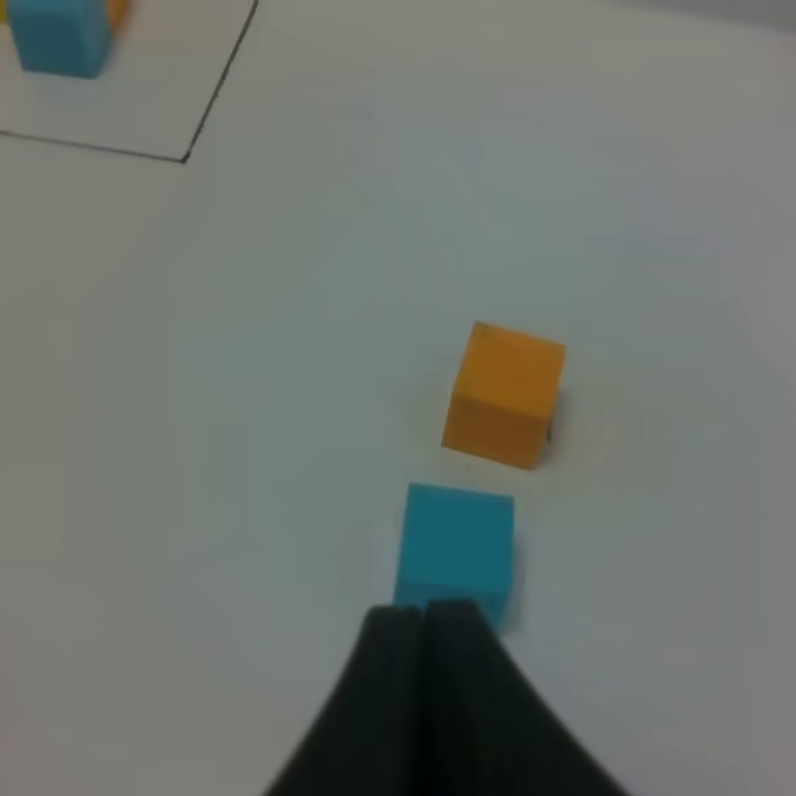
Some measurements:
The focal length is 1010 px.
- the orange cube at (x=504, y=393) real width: 39 mm
